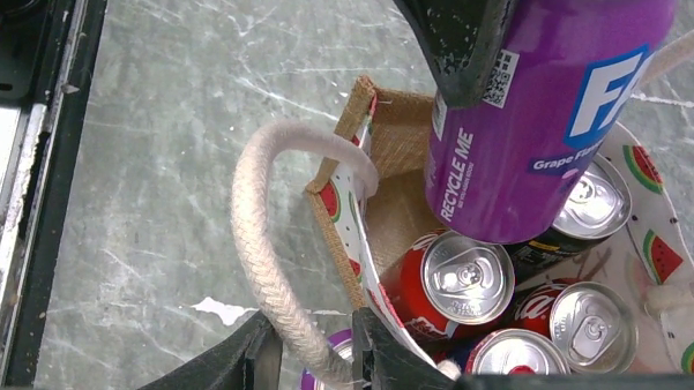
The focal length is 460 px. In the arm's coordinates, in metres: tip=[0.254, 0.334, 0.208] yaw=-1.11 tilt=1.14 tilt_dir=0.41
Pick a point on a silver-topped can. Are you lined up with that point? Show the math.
Silver-topped can: at (596, 210)
Spot straight below the gripper: (298, 348)
Error right in the image: about 0.142 m
Error up in the image: about 0.061 m
Image right, in the arm's axes = (cos(yaw), sin(yaw)) = (cos(-1.11), sin(-1.11)) = (0.445, -0.896)
Image up, in the arm's axes = (-sin(yaw), cos(yaw)) = (0.896, 0.445)
Move = error right * image right + error up * image up = 0.142 * (0.445, -0.896) + 0.061 * (0.896, 0.445) = (0.118, -0.100) m
Target = tip + move = (0.254, 0.334) + (0.118, -0.100) = (0.372, 0.234) m
Distance to move = sqrt(0.118^2 + (-0.100)^2) = 0.155 m
Lined up (within 0.02 m)? 0.155 >= 0.02, so no
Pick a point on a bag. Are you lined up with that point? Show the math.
Bag: at (644, 262)
Spot straight below the gripper: (298, 348)
Error right in the image: about 0.185 m
Error up in the image: about 0.041 m
Image right, in the arm's axes = (cos(yaw), sin(yaw)) = (cos(-1.11), sin(-1.11)) = (0.445, -0.896)
Image up, in the arm's axes = (-sin(yaw), cos(yaw)) = (0.896, 0.445)
Move = error right * image right + error up * image up = 0.185 * (0.445, -0.896) + 0.041 * (0.896, 0.445) = (0.119, -0.148) m
Target = tip + move = (0.254, 0.334) + (0.119, -0.148) = (0.373, 0.186) m
Distance to move = sqrt(0.119^2 + (-0.148)^2) = 0.190 m
Lined up (within 0.02 m)? 0.190 >= 0.02, so no
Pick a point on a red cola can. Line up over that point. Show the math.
Red cola can: at (449, 286)
Spot straight below the gripper: (298, 348)
Error right in the image: about 0.075 m
Error up in the image: about 0.027 m
Image right, in the arm's axes = (cos(yaw), sin(yaw)) = (cos(-1.11), sin(-1.11)) = (0.445, -0.896)
Image up, in the arm's axes = (-sin(yaw), cos(yaw)) = (0.896, 0.445)
Move = error right * image right + error up * image up = 0.075 * (0.445, -0.896) + 0.027 * (0.896, 0.445) = (0.058, -0.055) m
Target = tip + move = (0.254, 0.334) + (0.058, -0.055) = (0.312, 0.279) m
Distance to move = sqrt(0.058^2 + (-0.055)^2) = 0.080 m
Lined up already (within 0.02 m)? 0.080 >= 0.02, so no
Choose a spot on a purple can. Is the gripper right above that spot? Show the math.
Purple can: at (508, 156)
Spot straight below the gripper: (298, 348)
Error right in the image: about 0.061 m
Error up in the image: about 0.053 m
Image right, in the arm's axes = (cos(yaw), sin(yaw)) = (cos(-1.11), sin(-1.11)) = (0.445, -0.896)
Image up, in the arm's axes = (-sin(yaw), cos(yaw)) = (0.896, 0.445)
Move = error right * image right + error up * image up = 0.061 * (0.445, -0.896) + 0.053 * (0.896, 0.445) = (0.075, -0.031) m
Target = tip + move = (0.254, 0.334) + (0.075, -0.031) = (0.329, 0.303) m
Distance to move = sqrt(0.075^2 + (-0.031)^2) = 0.081 m
Lined up (within 0.02 m)? 0.081 >= 0.02, so no
